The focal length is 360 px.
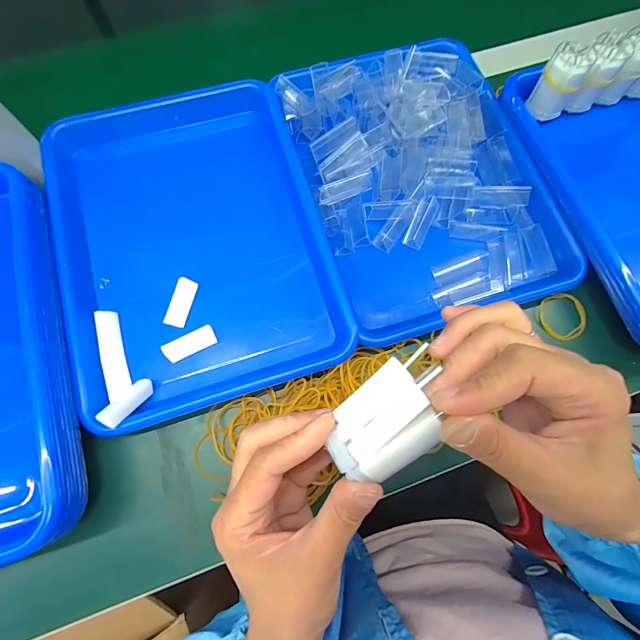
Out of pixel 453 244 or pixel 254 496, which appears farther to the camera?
pixel 453 244

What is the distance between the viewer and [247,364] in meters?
0.332

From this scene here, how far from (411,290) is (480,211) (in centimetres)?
12.9

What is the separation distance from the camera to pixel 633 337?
0.330 meters

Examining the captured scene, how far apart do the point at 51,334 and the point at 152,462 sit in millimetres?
139

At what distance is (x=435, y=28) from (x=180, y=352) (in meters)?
2.082

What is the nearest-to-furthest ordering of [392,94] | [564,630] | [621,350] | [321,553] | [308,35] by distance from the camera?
1. [321,553]
2. [564,630]
3. [621,350]
4. [392,94]
5. [308,35]

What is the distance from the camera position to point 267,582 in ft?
0.585

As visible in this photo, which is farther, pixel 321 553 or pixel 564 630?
pixel 564 630

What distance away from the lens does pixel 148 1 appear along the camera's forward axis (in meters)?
1.014

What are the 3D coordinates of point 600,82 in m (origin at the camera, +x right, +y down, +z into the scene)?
(0.293, -0.249, 0.372)

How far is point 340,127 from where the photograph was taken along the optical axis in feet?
1.278

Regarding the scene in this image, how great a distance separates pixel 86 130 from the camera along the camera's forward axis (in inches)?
14.69

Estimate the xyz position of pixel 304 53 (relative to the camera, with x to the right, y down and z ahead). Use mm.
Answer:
(-47, -813, 1087)

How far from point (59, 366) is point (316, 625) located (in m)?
0.270

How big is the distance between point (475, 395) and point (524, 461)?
0.123ft

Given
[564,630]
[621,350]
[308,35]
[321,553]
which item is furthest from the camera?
[308,35]

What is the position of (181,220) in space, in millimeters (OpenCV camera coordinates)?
(-159, -115, 409)

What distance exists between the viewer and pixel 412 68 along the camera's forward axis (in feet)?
1.358

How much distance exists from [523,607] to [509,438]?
206 millimetres

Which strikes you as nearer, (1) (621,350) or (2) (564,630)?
(2) (564,630)

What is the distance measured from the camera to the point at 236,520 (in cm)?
17.7

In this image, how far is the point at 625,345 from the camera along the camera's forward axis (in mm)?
348
